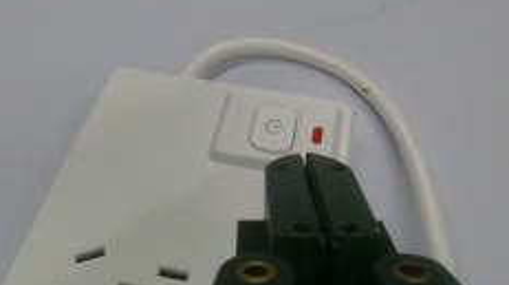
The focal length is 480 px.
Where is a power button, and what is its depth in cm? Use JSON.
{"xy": [274, 129], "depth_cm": 15.1}
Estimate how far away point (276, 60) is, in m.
0.204
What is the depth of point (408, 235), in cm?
16.0
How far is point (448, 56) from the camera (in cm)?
20.9
